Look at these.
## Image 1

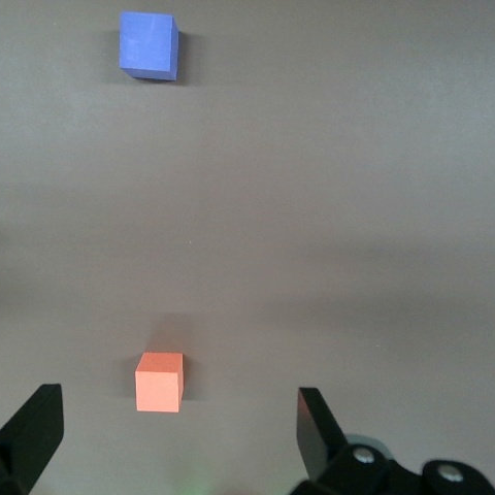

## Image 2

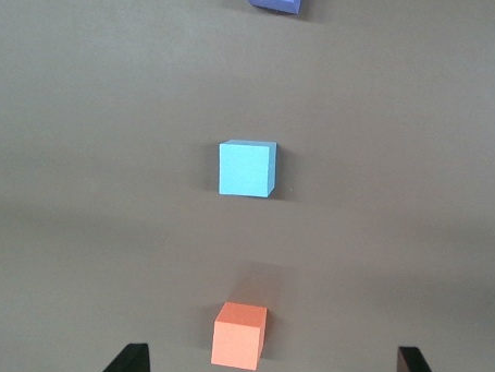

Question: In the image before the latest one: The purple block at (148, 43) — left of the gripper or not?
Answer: yes

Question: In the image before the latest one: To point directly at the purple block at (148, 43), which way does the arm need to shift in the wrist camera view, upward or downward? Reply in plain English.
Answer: In the gripper's camera frame, the direction toward the purple block at (148, 43) is up.

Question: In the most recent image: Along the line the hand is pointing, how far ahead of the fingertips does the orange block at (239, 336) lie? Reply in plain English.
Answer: Measured along the approach axis, the fingertips are short of the orange block at (239, 336) by 14.7 inches.

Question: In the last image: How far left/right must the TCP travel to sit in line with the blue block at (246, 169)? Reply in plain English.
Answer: The TCP must translate sideways to align with the blue block at (246, 169), by 2.2 inches left.

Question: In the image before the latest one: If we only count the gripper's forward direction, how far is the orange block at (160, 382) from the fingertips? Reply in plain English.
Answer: The forward distance from the fingertips along the gripper's pointing direction to the orange block at (160, 382) is 15.2 inches.

